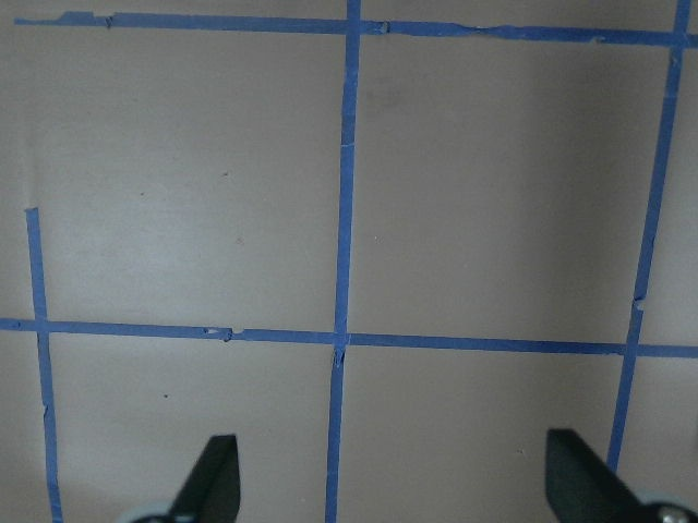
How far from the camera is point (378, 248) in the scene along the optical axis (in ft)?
1.314

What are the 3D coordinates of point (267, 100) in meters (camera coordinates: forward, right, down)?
(0.378, -0.062, -0.121)

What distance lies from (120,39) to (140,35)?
1.5 cm

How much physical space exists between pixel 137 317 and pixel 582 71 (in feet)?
1.293

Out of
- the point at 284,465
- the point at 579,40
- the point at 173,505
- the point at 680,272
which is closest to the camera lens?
the point at 173,505

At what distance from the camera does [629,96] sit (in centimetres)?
37.3

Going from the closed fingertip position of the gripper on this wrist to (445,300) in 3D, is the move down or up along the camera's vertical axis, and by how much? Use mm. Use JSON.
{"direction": "up", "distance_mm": 28}

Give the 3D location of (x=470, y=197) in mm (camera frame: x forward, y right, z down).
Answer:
(391, 93, -50)

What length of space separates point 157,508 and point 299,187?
1.029ft

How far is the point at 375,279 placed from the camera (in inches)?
15.99

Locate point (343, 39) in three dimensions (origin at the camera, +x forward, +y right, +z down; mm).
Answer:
(368, -5, -163)

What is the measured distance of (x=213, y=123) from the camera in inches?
15.05

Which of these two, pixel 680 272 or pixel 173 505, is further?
pixel 680 272

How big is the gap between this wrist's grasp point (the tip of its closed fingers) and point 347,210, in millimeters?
255

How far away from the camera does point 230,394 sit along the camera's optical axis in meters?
0.429

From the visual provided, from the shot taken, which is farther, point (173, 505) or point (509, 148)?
point (509, 148)

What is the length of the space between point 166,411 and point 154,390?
0.069 ft

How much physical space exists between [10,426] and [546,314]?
466mm

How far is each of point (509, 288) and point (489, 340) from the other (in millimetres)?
47

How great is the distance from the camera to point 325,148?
0.385 m

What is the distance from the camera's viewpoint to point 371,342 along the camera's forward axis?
418 mm

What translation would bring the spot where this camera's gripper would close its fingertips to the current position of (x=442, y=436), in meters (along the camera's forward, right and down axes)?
(0.274, 0.067, 0.091)

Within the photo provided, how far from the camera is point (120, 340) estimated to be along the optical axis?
0.420 metres

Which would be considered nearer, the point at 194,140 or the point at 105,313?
the point at 194,140

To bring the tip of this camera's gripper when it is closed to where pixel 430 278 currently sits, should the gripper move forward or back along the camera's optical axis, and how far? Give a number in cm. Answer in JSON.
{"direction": "forward", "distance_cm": 24.5}

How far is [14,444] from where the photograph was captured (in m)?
0.440

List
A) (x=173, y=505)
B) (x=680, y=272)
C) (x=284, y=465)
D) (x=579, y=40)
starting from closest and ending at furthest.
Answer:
(x=173, y=505), (x=579, y=40), (x=680, y=272), (x=284, y=465)
